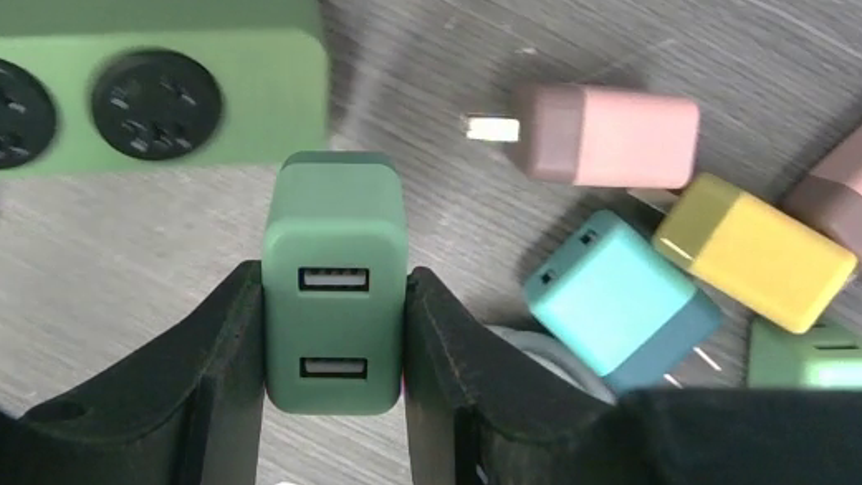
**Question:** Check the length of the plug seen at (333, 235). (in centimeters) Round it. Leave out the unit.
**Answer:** 5

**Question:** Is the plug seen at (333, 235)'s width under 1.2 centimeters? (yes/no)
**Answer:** no

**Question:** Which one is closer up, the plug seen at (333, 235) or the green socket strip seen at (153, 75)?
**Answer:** plug

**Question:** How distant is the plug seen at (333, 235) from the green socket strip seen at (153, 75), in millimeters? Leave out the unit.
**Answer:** 82

